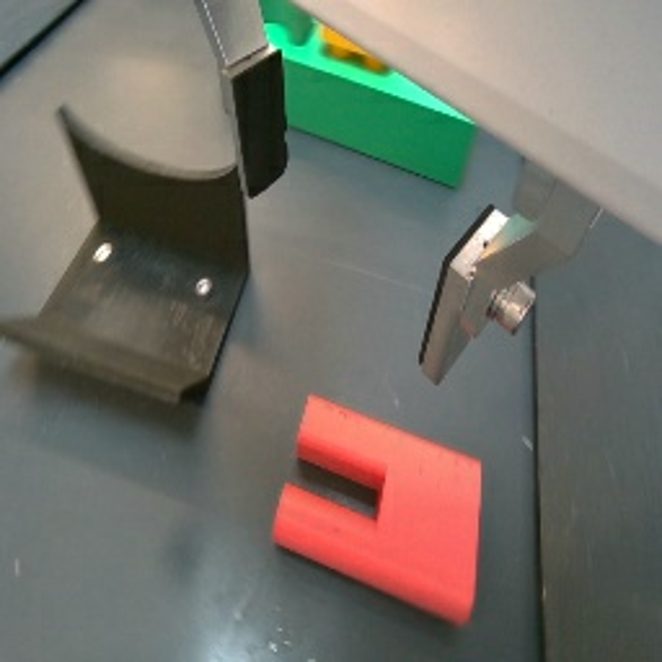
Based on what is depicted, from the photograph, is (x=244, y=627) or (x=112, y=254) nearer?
(x=244, y=627)

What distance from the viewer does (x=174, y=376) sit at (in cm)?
23.1

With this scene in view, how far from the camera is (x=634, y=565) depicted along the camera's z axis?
18.8 cm

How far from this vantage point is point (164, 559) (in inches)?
8.27

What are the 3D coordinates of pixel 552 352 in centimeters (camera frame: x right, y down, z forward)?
(15.2, 1.1, 26.7)

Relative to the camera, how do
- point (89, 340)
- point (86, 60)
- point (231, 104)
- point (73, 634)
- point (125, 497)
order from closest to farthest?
point (231, 104) → point (73, 634) → point (125, 497) → point (89, 340) → point (86, 60)

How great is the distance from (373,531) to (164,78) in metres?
0.38

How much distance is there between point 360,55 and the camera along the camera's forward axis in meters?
0.34

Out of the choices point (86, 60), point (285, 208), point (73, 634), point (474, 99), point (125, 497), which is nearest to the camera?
point (474, 99)

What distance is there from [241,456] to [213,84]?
0.972 ft

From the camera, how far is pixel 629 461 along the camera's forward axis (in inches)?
8.17

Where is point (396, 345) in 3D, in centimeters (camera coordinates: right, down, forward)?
(5.1, 0.7, 28.0)

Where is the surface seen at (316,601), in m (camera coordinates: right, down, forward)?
(-0.003, 0.105, 0.207)

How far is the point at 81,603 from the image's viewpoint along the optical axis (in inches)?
7.81

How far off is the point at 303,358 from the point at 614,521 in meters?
0.18

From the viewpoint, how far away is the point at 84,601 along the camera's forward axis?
199mm

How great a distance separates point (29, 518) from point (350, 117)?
0.31 meters

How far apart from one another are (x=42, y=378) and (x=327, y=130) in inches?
10.48

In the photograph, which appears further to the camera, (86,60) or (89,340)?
(86,60)

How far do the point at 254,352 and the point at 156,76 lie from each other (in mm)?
268

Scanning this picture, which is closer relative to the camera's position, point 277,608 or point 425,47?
point 425,47

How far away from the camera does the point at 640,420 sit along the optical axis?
21.2 centimetres

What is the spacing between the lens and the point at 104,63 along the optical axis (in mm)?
401
